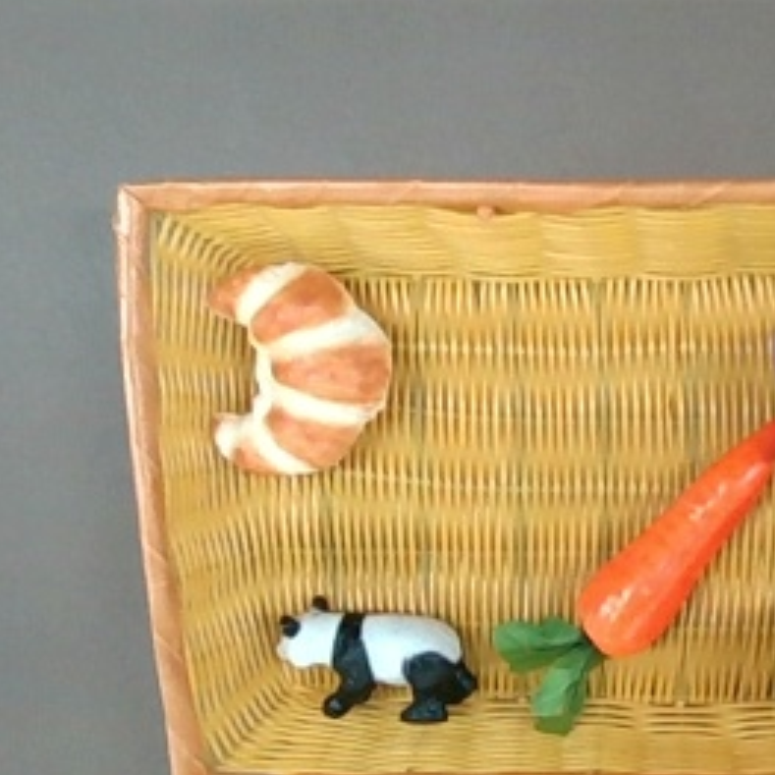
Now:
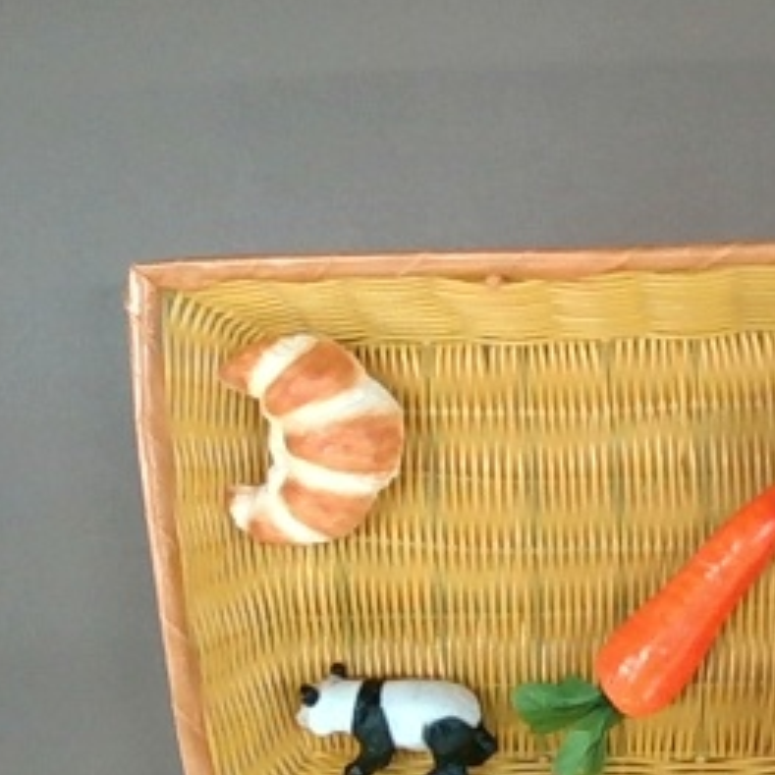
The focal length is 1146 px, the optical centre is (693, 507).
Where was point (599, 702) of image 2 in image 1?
[580, 642]
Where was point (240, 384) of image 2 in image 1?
[227, 311]
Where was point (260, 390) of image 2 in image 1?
[248, 317]
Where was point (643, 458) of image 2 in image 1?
[631, 399]
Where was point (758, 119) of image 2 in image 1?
[756, 60]
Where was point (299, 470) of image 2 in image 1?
[284, 398]
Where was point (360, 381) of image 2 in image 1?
[349, 311]
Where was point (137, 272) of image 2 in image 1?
[126, 192]
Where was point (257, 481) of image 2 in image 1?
[243, 410]
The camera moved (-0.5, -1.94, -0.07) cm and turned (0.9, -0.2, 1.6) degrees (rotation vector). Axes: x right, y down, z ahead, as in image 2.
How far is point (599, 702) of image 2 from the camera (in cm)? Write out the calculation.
Match in image 1: (580, 642)
Lens distortion: small
With the camera's turn undone = (580, 642) rotated by (-0.9, 0.2, -1.6) degrees = (588, 663)
Disparity in y = 663 - 702 = -39 px
Pixels from centre = 663 - 507 = 156 px
Depth = (focal length * move down - pixels from centre * move ahead) / disparity = (1146 * (-1.94) - 156 * (-0.07)) / (-39) = (-2223.24 - (-10.92)) / (-39) = -2212.32 / (-39) = 56.7 cm
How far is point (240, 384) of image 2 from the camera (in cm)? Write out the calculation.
Match in image 1: (227, 311)
Lens distortion: small
With the camera's turn undone = (227, 311) rotated by (-0.9, 0.2, -1.6) degrees = (228, 343)
Disparity in y = 343 - 384 = -41 px
Pixels from centre = 343 - 507 = -164 px
Depth = (focal length * move down - pixels from centre * move ahead) / disparity = (1146 * (-1.94) - (-164) * (-0.07)) / (-41) = (-2223.24 - 11.48) / (-41) = -2234.72 / (-41) = 54.5 cm
